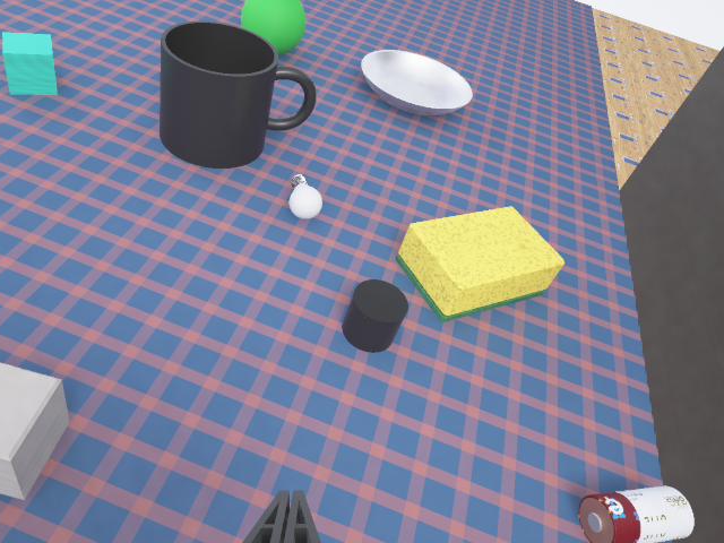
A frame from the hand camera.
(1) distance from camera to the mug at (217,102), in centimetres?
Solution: The camera is 40.3 cm from the mug at (217,102).
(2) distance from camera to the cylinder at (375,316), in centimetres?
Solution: The camera is 33.6 cm from the cylinder at (375,316).
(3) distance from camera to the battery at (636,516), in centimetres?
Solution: The camera is 29.4 cm from the battery at (636,516).
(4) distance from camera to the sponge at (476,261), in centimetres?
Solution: The camera is 38.6 cm from the sponge at (476,261).
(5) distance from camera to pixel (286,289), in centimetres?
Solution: The camera is 37.3 cm from pixel (286,289).
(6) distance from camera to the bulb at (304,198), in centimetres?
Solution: The camera is 41.0 cm from the bulb at (304,198).
